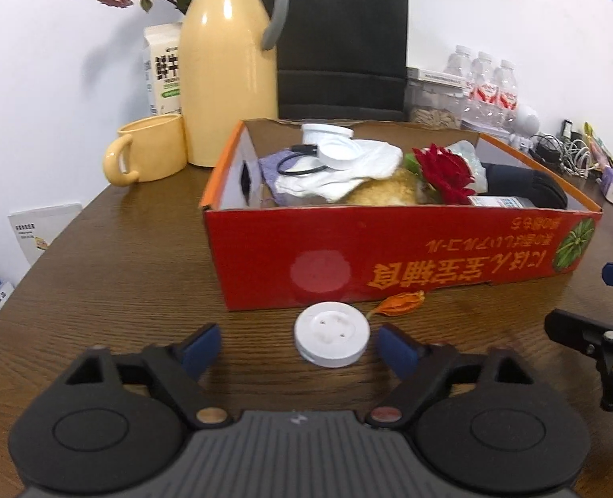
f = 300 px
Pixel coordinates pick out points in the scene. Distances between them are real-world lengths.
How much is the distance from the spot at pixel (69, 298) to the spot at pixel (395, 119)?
53.2 centimeters
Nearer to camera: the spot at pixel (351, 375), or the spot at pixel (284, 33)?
the spot at pixel (351, 375)
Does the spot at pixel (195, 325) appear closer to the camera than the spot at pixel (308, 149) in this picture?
yes
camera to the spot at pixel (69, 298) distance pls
17.8 centimeters
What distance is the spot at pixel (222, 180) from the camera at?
16.8 centimeters
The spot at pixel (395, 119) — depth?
48.0 centimeters
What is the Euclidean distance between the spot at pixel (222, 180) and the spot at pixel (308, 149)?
8.7 centimeters
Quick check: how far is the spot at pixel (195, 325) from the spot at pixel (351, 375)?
9.6 centimeters
